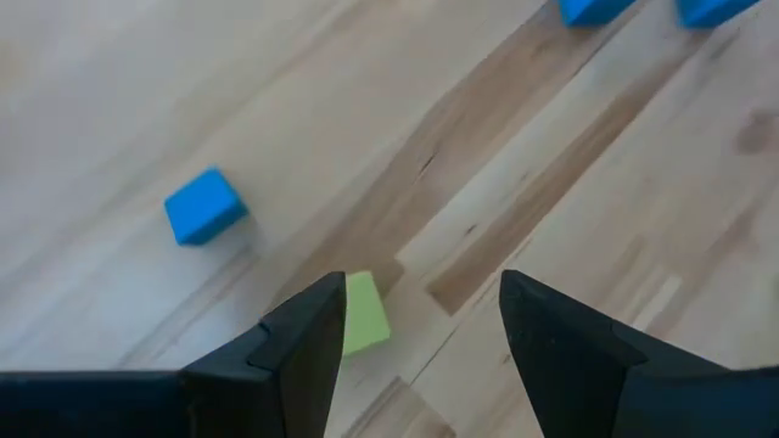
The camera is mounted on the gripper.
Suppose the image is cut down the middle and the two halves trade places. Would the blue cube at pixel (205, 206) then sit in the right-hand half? yes
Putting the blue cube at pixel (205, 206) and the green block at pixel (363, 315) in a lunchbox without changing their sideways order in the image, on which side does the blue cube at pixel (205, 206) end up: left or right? left
